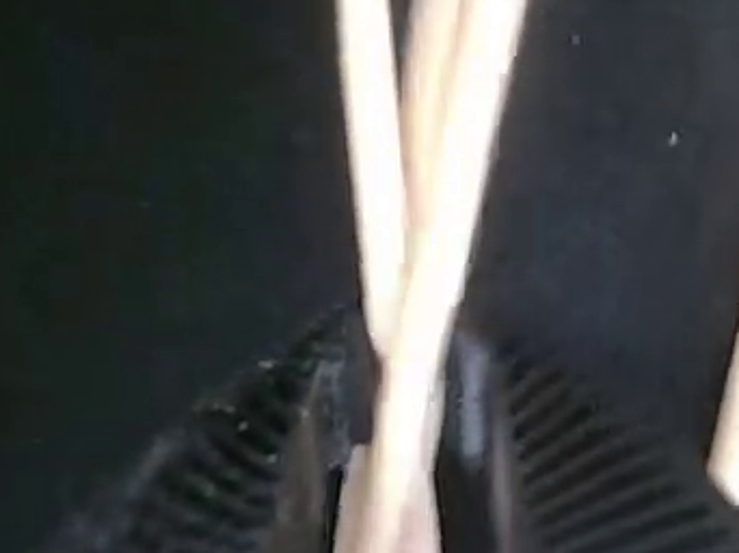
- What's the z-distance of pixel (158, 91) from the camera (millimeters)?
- about 112 mm
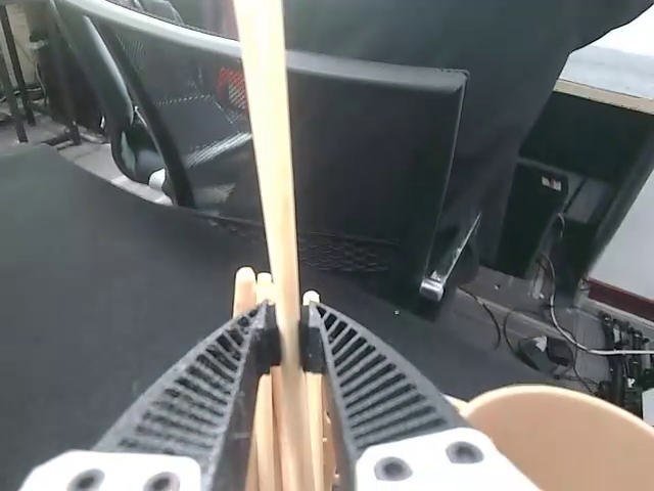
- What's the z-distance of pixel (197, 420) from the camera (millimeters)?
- about 86 mm
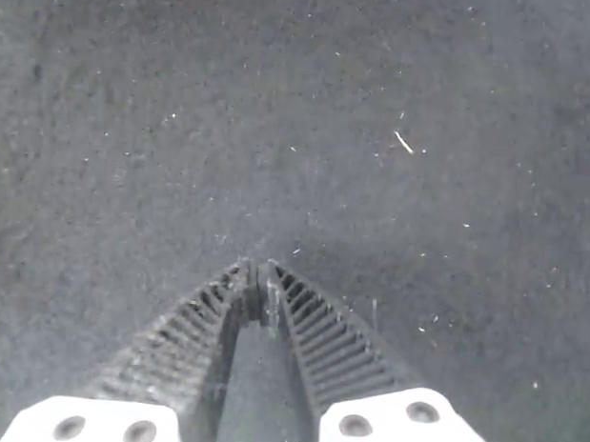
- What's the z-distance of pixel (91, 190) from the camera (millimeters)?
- about 141 mm
